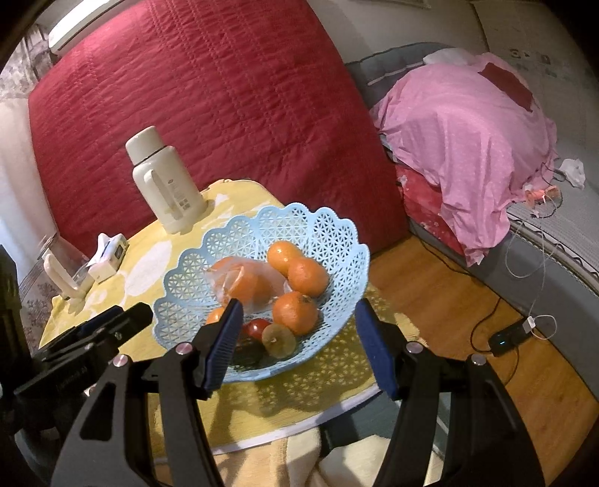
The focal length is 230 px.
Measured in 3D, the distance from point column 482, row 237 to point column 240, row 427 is 910 millimetres.
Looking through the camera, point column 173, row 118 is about 797 millimetres away.
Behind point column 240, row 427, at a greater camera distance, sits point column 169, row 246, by 283 millimetres.
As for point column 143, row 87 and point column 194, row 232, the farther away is point column 143, row 87.
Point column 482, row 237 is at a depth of 649 millimetres.
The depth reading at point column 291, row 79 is 870 millimetres.
